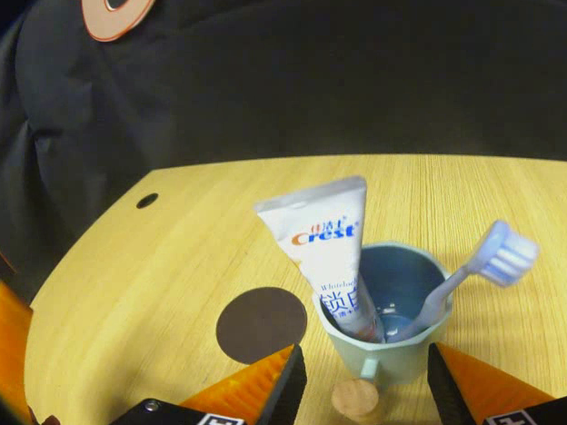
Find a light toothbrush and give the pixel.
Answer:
(481, 267)

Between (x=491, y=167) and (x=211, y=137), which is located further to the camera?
(x=211, y=137)

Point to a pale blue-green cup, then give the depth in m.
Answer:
(388, 349), 0.113 m

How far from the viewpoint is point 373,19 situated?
253 mm

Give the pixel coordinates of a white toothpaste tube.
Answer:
(324, 249)

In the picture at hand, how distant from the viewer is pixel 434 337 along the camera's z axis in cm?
12.0

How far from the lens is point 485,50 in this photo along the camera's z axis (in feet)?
0.746

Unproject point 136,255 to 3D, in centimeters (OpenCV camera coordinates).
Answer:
(-22.9, 6.8, 40.0)

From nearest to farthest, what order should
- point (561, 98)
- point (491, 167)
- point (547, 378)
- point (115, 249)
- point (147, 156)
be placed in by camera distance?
point (547, 378) → point (561, 98) → point (491, 167) → point (115, 249) → point (147, 156)

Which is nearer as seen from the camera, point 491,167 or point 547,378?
point 547,378

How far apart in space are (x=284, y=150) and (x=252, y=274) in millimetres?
255

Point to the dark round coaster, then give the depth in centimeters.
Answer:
(261, 324), 25.3 centimeters

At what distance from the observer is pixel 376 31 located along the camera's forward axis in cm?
26.5

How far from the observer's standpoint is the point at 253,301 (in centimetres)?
27.8

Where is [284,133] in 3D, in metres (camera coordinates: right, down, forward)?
(-0.003, -0.141, 0.443)

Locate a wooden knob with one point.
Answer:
[357,399]

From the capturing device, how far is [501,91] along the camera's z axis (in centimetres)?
26.1

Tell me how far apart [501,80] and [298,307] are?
38.1 centimetres

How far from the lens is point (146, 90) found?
0.443m

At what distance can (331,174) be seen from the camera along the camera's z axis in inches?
16.54

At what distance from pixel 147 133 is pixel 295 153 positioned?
0.312 m

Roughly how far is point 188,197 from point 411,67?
400 mm
